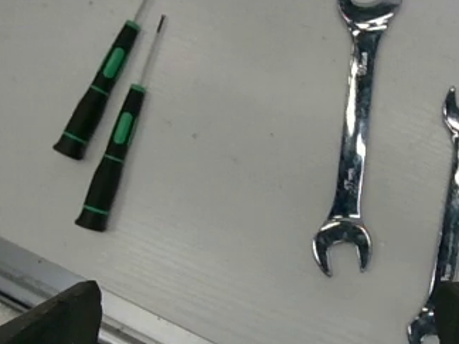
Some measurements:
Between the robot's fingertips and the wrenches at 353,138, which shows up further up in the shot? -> the wrenches at 353,138
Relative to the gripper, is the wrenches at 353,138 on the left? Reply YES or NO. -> NO
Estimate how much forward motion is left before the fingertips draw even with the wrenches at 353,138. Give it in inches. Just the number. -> 6.6
